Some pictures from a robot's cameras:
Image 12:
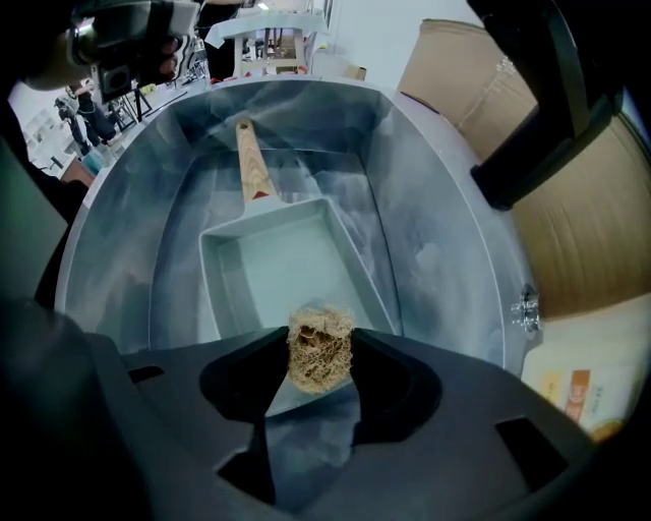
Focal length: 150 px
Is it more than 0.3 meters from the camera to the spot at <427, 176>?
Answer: no
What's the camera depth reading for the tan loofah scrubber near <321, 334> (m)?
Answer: 0.088 meters
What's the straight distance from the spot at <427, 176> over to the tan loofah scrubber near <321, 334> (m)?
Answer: 0.166 meters
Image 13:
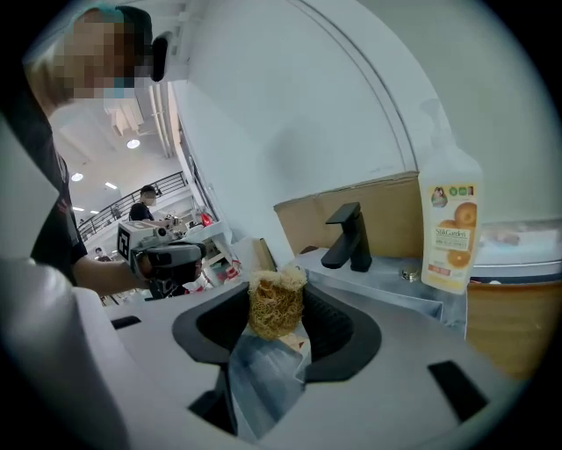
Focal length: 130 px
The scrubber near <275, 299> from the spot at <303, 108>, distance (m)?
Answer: 0.495 meters
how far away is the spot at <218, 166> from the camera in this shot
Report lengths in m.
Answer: 1.163 meters
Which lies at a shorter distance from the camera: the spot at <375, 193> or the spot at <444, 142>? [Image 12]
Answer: the spot at <444, 142>
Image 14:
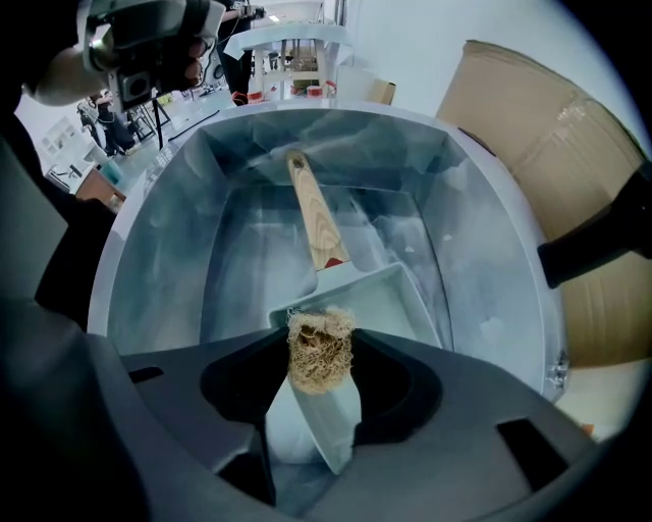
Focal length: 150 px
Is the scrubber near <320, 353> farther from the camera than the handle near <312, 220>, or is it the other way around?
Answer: the handle
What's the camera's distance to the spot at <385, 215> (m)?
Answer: 0.238 meters
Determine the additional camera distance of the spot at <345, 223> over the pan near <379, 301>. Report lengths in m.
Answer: 0.044 meters
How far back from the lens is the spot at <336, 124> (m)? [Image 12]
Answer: 0.216 meters
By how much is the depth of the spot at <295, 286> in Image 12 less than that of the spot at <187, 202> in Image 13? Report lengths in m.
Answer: 5.827 meters
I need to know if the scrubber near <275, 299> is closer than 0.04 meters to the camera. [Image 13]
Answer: no
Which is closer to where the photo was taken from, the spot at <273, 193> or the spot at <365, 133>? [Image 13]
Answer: the spot at <365, 133>
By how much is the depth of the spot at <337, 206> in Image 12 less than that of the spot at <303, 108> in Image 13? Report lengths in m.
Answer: 0.116 meters
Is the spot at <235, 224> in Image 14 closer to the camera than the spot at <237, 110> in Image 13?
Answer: yes
